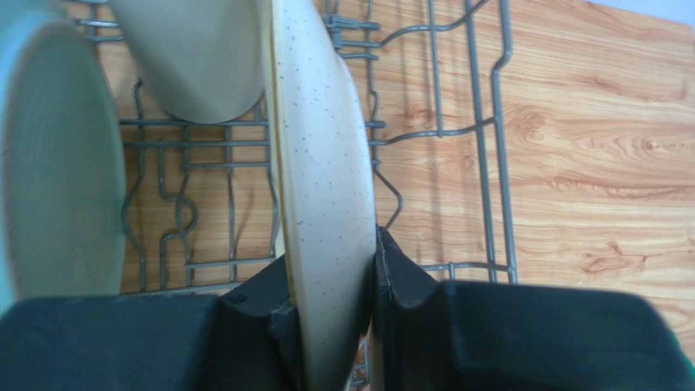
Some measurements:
Which of these is closer to the viewer: the pale green plate at (57, 163) or the point at (278, 357)?
Answer:
the point at (278, 357)
How far is the pale green plate at (57, 163) located from the speckled cream plate at (323, 179)? Write numbers in words.
Answer:
twelve centimetres
Let me know the depth of the speckled cream plate at (323, 179). Write numbers in words.
Answer:
eight centimetres
